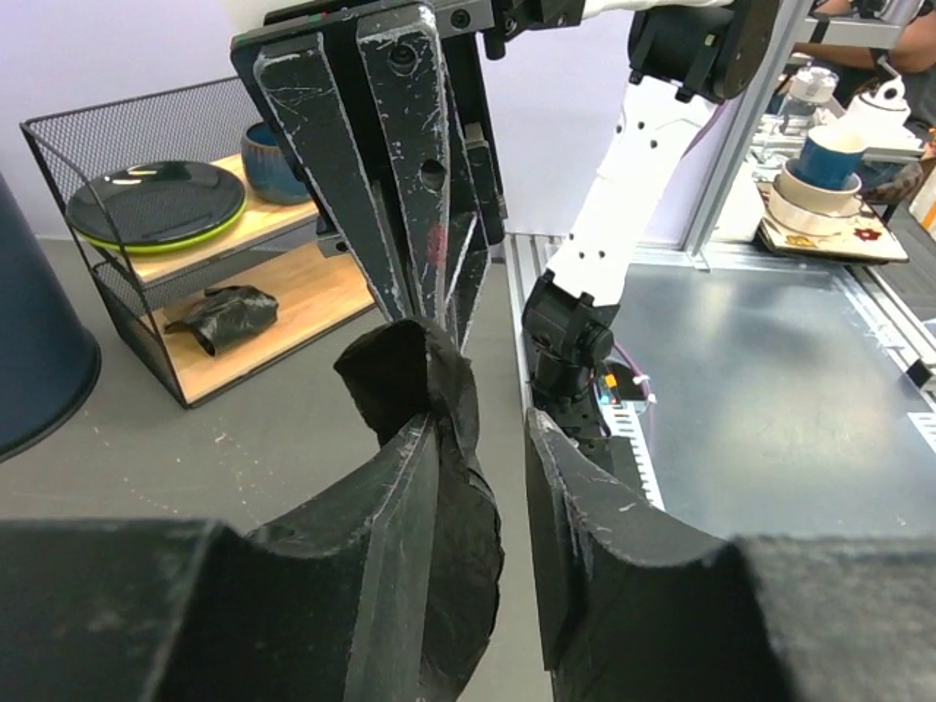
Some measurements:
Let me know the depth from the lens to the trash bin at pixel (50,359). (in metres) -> roughly 0.545 m
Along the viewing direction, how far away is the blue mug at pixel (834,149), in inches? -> roughly 32.7 in
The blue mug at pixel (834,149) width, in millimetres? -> roughly 81 mm
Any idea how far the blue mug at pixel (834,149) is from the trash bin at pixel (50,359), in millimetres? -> roughly 1025 mm
